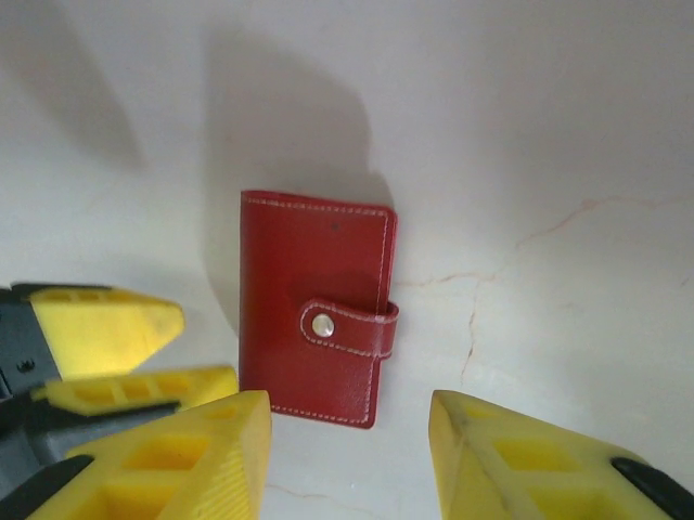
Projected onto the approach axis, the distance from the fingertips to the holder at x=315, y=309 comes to 8 cm.
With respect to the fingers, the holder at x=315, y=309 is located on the left.
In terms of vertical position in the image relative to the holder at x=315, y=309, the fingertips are further down.
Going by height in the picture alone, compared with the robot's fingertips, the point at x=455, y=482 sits lower.
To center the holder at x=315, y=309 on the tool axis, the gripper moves 1 cm to the left and 3 cm down.
